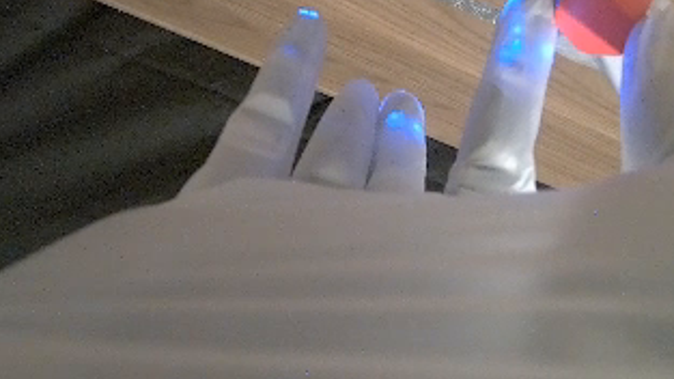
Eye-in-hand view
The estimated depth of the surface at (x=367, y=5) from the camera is 43.9cm.
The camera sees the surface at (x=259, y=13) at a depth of 51.6cm.
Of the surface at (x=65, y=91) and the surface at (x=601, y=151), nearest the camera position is the surface at (x=601, y=151).
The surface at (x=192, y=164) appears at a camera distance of 60.5cm.
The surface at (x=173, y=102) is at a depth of 61.8cm.
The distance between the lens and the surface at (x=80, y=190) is 59.2cm.
